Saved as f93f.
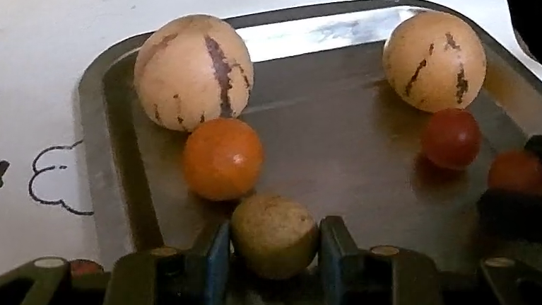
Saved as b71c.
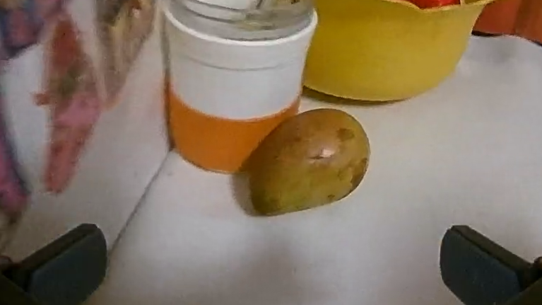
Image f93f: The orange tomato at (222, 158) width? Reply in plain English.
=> The breadth of the orange tomato at (222, 158) is about 29 millimetres.
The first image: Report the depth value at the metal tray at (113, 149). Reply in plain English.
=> Seen from the camera, the metal tray at (113, 149) lies at a depth of 189 millimetres.
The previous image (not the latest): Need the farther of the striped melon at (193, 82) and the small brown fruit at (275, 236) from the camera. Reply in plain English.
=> Looking at the striped melon at (193, 82) and the small brown fruit at (275, 236), the one further back is the striped melon.
